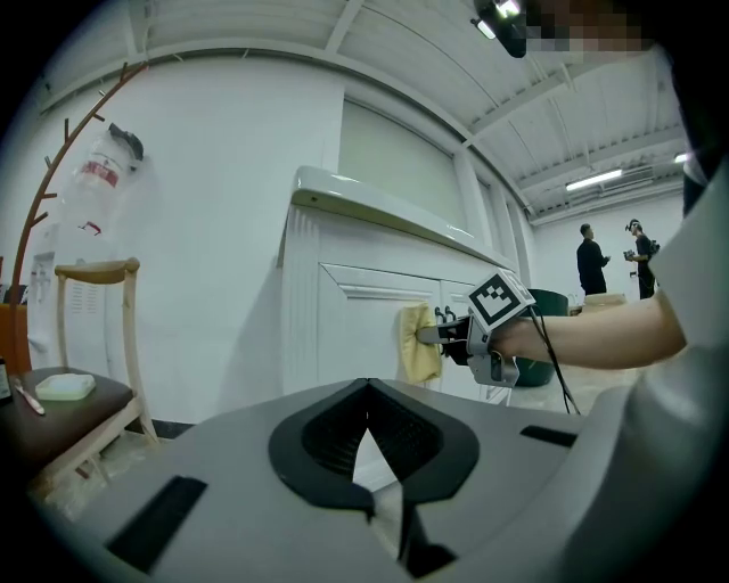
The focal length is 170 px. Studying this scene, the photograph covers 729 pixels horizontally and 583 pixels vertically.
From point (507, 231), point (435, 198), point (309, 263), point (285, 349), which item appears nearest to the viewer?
point (285, 349)

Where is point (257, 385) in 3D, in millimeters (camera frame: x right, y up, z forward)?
(-429, -374, 581)

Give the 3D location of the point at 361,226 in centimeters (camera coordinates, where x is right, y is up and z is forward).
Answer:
(-0.5, 12.2, 29.9)

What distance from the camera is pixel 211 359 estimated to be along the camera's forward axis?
513mm

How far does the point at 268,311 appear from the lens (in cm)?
63.6

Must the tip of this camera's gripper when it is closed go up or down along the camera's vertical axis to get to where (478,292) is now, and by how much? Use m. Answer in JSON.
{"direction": "up", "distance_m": 0.055}

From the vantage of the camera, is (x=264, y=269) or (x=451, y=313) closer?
(x=451, y=313)

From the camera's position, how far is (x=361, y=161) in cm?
109.0

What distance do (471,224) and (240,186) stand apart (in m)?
2.14

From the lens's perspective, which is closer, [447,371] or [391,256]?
[391,256]

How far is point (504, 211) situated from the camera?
223.3 cm

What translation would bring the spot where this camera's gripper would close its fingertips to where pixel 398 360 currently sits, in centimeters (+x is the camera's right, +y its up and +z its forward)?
(5.7, -7.8, 20.8)

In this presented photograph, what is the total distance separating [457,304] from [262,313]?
2.247 feet

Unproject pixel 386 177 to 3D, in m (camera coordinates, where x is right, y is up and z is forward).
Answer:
(0.174, 0.908, 1.188)

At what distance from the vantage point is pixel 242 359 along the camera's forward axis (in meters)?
0.57

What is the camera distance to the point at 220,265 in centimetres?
56.4

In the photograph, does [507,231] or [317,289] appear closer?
[317,289]

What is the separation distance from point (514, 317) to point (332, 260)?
27.4cm

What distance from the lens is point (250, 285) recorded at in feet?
2.01

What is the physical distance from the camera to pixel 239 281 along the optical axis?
59.5cm

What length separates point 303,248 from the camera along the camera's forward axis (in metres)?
0.25

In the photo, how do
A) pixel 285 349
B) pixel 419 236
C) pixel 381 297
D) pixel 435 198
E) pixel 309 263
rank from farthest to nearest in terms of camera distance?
pixel 435 198
pixel 419 236
pixel 381 297
pixel 309 263
pixel 285 349

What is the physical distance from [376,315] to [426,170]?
186.8 cm

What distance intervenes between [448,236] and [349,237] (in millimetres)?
251

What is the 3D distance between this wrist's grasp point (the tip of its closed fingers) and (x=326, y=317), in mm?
160

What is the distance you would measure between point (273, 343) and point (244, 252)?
15.45 inches

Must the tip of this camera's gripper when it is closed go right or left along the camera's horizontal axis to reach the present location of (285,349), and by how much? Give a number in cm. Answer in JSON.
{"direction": "left", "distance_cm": 11.9}
